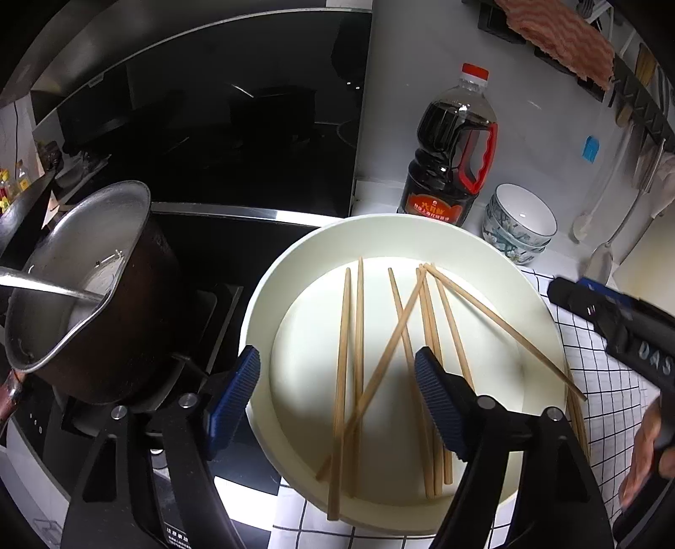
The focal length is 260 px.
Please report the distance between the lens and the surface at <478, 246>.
26.0 cm
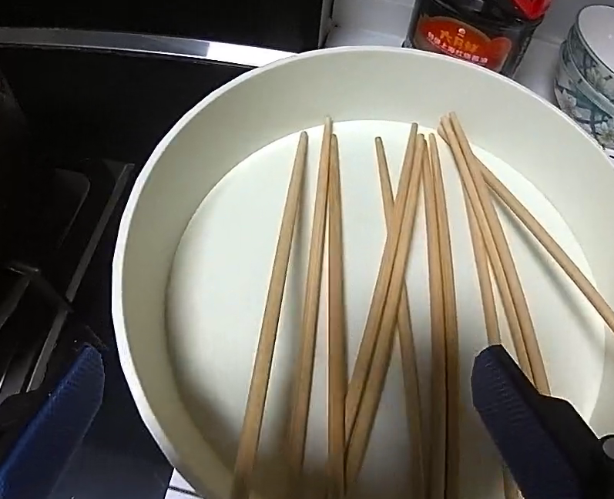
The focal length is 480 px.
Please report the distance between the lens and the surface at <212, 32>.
37.0 cm
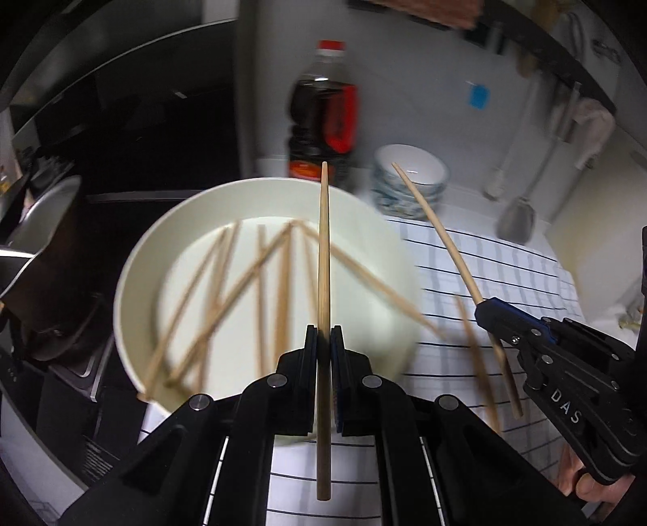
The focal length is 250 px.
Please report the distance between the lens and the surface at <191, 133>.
30.3 cm
